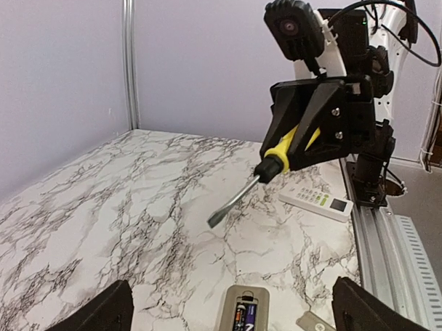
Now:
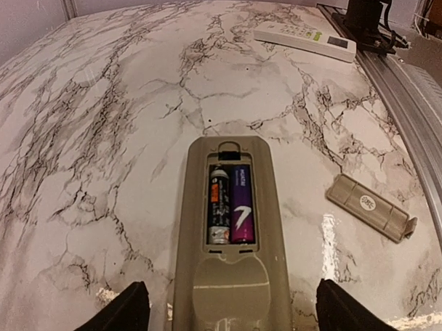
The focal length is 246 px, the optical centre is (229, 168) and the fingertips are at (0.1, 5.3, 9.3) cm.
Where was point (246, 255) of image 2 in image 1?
out of view
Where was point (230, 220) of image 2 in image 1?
[243, 329]
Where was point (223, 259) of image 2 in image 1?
out of view
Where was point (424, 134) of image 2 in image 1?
[382, 281]
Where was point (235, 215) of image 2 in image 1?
[246, 327]
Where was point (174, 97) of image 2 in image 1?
[219, 249]
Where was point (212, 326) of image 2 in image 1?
out of view
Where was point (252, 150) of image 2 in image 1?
[259, 296]
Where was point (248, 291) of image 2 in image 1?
out of view
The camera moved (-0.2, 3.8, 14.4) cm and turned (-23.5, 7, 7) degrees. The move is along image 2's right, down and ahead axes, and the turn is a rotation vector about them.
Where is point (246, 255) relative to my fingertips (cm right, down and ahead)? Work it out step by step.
In image 1: out of view, so can't triangulate
Depth ≈ 9.5 cm
Right of the camera = (x − centre x) × depth / focal length = (246 − 229) × 9.5 / 246 = 0.7 cm
Down from the camera = (y − centre y) × depth / focal length = (255 − 168) × 9.5 / 246 = 3.4 cm
From the fingertips = (right, down, depth) − fingertips = (0.7, 3.4, 9.5) − (0.1, 5.3, 9.3) = (0.6, -1.9, 0.2) cm
Between the fingers? maybe
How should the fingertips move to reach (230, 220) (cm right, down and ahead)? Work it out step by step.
In image 1: (243, 329)
Lens distortion: too large to triangulate
Depth ≈ 11.0 cm
Right of the camera = (x − centre x) × depth / focal length = (230 − 229) × 11.0 / 246 = 0.0 cm
Down from the camera = (y − centre y) × depth / focal length = (220 − 168) × 11.0 / 246 = 2.3 cm
From the fingertips = (right, down, depth) − fingertips = (0.0, 2.3, 11.0) − (0.1, 5.3, 9.3) = (-0.1, -3.0, 1.7) cm
Between the fingers? no
